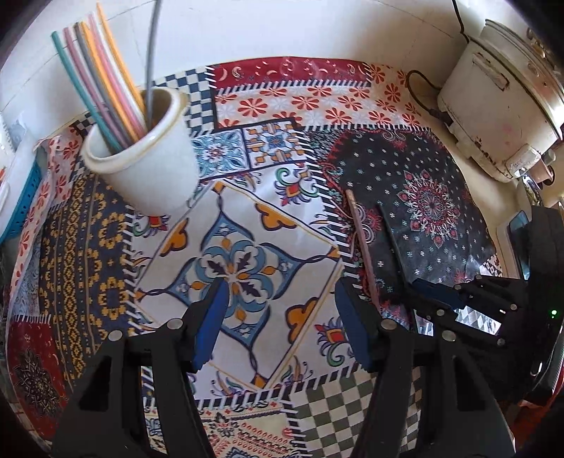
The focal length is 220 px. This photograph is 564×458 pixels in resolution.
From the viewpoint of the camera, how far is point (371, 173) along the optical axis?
22.9 cm

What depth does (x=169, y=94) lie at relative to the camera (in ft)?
0.427

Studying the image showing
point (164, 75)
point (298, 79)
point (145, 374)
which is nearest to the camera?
point (145, 374)

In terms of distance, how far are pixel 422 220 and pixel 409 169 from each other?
0.071 metres

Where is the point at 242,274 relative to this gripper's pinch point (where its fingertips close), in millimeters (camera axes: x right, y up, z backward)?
(-33, -5, -45)

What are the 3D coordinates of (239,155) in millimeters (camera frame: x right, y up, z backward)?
(-46, 77, -223)

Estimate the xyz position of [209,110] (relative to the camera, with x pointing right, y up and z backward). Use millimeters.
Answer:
(-98, 156, -249)

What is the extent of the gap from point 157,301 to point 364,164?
0.258 m

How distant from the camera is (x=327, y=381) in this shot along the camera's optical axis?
0.146m

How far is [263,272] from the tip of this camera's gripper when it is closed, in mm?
51

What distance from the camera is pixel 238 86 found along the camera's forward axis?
262mm

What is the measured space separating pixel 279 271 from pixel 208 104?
238 millimetres

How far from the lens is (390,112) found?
283 millimetres

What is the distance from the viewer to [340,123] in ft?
0.850

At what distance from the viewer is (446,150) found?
0.269 meters

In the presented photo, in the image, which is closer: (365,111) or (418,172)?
(418,172)

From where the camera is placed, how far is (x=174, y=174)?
0.516 feet

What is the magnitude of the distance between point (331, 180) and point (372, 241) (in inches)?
2.97

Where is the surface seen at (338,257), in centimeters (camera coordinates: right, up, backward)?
(5.1, -2.8, -18.9)

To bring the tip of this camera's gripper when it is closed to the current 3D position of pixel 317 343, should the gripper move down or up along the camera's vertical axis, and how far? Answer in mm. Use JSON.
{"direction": "down", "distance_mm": 62}

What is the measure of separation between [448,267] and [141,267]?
32.3 cm

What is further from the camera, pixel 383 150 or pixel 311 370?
pixel 383 150

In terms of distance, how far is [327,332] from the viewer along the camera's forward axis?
16.3cm

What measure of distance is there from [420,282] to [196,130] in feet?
0.976

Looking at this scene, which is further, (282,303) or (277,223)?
(277,223)

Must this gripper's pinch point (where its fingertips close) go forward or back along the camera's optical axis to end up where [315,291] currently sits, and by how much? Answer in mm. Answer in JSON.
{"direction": "forward", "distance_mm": 45}

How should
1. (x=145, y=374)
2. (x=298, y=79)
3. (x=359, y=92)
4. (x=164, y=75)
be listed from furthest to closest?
(x=359, y=92) > (x=298, y=79) > (x=164, y=75) > (x=145, y=374)
